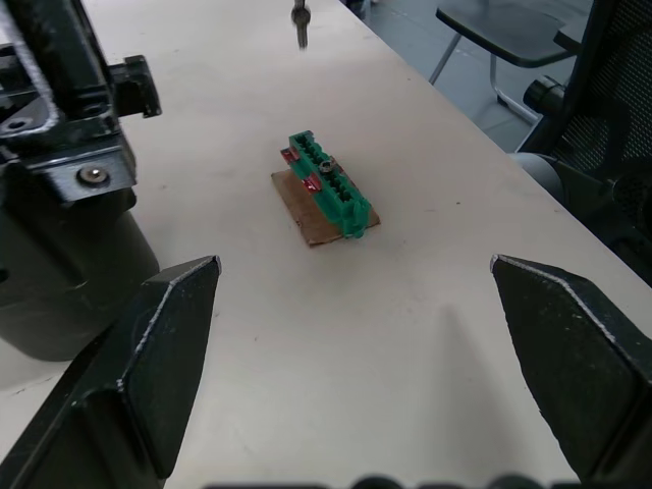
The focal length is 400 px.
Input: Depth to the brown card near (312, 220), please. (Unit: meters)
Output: It's 0.145 m away.
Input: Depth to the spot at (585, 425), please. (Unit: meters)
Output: It's 0.065 m away.
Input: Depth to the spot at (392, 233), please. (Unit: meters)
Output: It's 0.139 m away.
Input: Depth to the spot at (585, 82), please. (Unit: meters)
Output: It's 0.428 m away.
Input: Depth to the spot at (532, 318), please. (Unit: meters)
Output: It's 0.082 m away.
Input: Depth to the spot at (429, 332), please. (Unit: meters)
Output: It's 0.115 m away.
